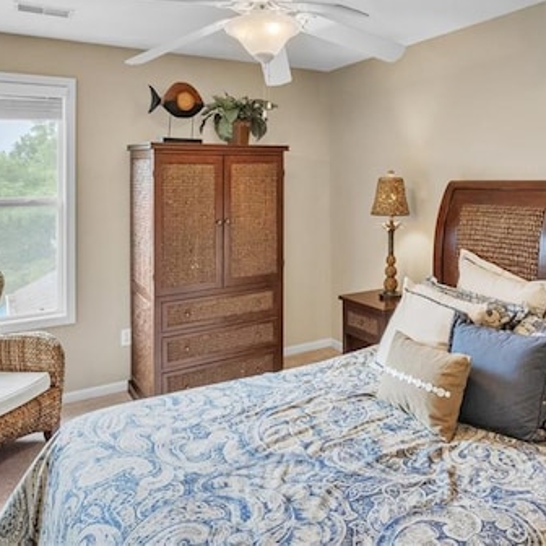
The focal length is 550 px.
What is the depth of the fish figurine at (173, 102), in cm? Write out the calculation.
Edges: (150, 100), (204, 101)
Physical size ≈ 37.9 cm
Apparent size = √((204 - 150)² + (101 - 100)²) = 54 px
Distance from the camera = focal length · physical size / apparent size = 550 · 37.9 / 54 = 386.0 cm
